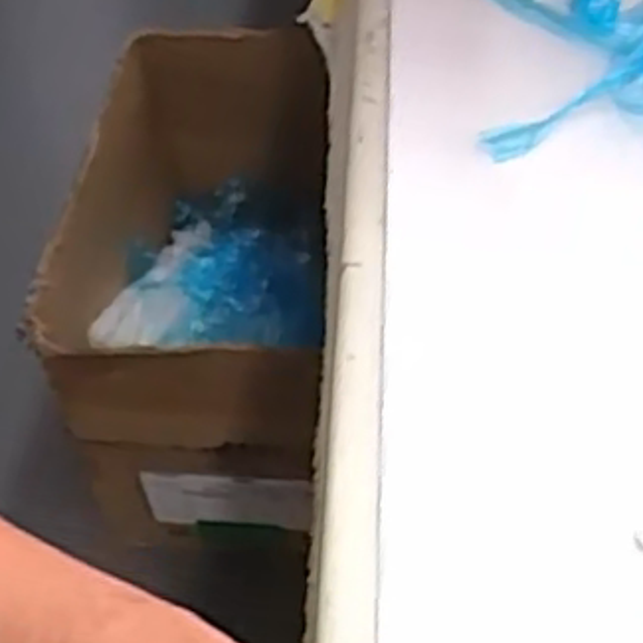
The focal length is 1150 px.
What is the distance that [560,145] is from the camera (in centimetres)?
50.9

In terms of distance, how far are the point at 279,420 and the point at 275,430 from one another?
0.014 metres

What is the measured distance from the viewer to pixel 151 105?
1.287 meters

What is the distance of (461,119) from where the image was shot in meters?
0.516

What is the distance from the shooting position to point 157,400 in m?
1.059

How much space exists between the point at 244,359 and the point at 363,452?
56.8cm

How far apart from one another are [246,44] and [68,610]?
3.307 ft

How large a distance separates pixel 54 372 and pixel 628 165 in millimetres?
670

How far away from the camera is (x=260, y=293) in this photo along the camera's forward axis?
1165mm

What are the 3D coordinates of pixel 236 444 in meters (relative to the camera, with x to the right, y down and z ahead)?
(-0.077, 0.114, 1.084)

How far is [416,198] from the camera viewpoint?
0.501 m

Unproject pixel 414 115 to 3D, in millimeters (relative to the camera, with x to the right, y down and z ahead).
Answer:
(43, -94, 524)

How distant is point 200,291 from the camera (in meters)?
1.193

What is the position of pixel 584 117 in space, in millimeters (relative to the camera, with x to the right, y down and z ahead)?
(120, -93, 516)

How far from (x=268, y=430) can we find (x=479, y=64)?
22.68 inches

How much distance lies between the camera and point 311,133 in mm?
1221

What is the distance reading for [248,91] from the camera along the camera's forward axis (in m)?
1.247
